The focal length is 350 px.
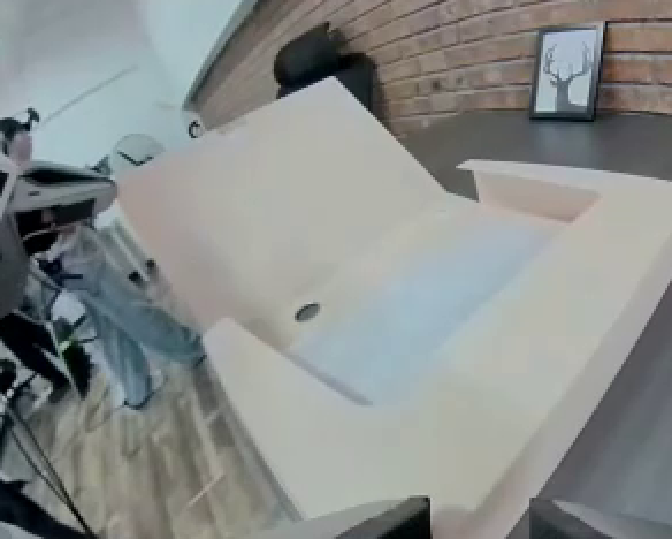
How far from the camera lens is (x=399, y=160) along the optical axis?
43.6cm

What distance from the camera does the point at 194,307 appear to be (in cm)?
35.0

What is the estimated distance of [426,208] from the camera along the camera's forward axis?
0.42 metres

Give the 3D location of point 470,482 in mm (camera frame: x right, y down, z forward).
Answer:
(44, 77, 103)

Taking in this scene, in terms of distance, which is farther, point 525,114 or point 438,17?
point 438,17

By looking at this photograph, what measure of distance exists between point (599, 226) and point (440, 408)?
15.1cm

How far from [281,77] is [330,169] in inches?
46.59

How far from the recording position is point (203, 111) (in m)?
3.60

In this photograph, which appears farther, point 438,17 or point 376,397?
point 438,17

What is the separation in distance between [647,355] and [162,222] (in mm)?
429

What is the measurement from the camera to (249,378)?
197mm

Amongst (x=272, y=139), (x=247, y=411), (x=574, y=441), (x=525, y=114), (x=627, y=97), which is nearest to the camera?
(x=574, y=441)

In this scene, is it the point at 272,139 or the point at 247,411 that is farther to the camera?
the point at 272,139

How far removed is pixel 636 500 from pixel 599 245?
0.454 ft

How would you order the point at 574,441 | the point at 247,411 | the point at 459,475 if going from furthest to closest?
the point at 247,411, the point at 574,441, the point at 459,475

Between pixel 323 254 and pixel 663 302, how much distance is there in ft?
1.05

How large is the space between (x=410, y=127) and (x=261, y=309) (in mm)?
977

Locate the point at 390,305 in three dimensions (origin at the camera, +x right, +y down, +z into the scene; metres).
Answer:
(0.044, 0.030, 0.293)

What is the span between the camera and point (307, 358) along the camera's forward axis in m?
0.29

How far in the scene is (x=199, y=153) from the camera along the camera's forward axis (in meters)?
0.40

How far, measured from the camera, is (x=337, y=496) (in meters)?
0.12

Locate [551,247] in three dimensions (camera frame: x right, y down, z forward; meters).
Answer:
(0.119, -0.017, 0.172)

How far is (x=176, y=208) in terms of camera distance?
14.79 inches
